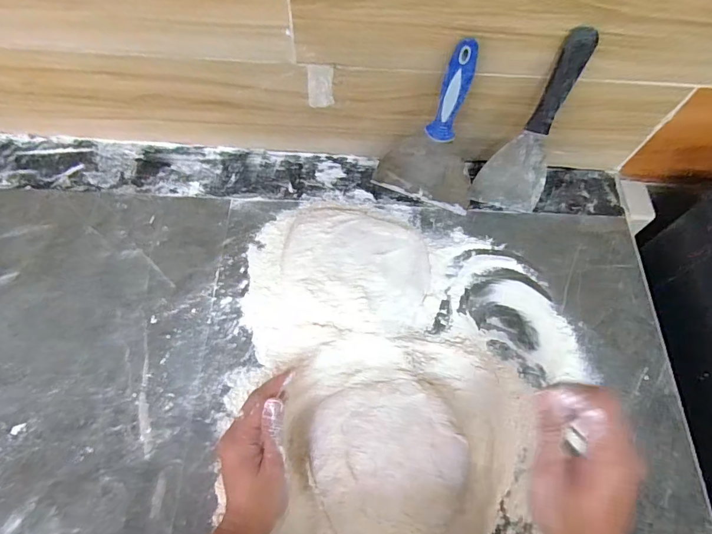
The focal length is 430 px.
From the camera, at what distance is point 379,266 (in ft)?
1.803

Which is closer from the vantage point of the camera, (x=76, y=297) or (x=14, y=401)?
(x=14, y=401)

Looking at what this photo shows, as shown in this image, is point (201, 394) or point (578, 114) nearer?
point (201, 394)

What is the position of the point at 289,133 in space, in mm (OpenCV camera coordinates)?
(-103, -205, 660)

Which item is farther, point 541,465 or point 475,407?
point 475,407

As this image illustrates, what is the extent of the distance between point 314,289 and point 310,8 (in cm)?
31.6

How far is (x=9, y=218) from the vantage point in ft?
1.942

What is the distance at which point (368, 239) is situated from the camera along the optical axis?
1.867 feet

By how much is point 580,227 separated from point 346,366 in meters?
0.405

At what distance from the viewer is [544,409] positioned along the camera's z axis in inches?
13.77

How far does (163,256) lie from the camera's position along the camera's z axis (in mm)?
593

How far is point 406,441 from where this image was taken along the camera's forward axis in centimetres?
46.1

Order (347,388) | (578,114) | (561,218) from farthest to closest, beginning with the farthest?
(561,218), (578,114), (347,388)

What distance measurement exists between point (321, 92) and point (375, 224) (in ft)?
0.616

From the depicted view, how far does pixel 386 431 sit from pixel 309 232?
0.870ft

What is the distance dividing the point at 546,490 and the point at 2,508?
541 mm

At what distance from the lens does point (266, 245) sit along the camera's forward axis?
608mm

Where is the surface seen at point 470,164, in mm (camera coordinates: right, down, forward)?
(181, -163, 681)

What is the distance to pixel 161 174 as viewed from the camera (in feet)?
2.153

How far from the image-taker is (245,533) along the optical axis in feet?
1.295

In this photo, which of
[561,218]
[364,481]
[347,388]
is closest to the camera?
[364,481]

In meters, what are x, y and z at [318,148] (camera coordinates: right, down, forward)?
(-0.060, -0.189, 0.688)

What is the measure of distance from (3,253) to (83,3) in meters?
0.327
